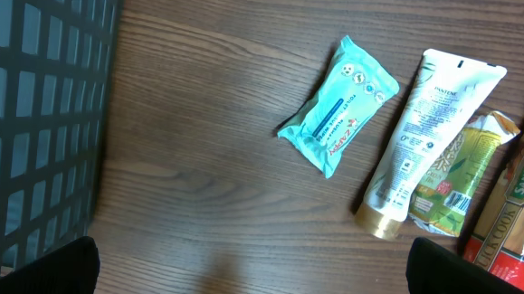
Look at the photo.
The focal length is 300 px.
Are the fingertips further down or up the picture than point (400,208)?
down

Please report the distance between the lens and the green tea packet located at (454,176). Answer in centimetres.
30.5

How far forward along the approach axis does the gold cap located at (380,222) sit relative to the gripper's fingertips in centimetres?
17.5

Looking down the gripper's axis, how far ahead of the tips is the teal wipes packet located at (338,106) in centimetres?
22.2

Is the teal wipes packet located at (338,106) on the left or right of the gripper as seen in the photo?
right

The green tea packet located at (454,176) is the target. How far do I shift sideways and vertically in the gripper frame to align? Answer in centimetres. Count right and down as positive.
21.6, 8.7

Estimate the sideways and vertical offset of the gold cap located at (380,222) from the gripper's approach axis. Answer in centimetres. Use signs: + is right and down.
14.1, 13.4

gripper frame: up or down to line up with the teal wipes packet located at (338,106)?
down

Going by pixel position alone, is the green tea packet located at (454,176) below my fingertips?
no

